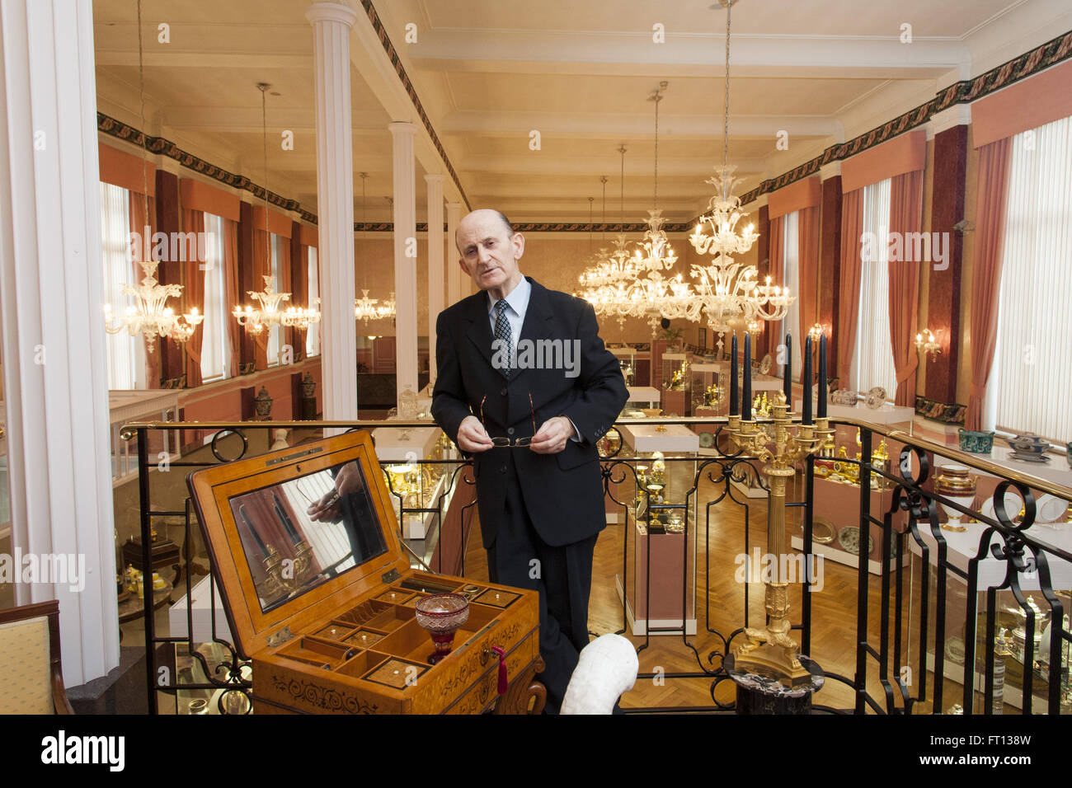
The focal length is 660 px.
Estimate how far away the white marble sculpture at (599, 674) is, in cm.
106.2
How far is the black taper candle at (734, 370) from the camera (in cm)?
243.1
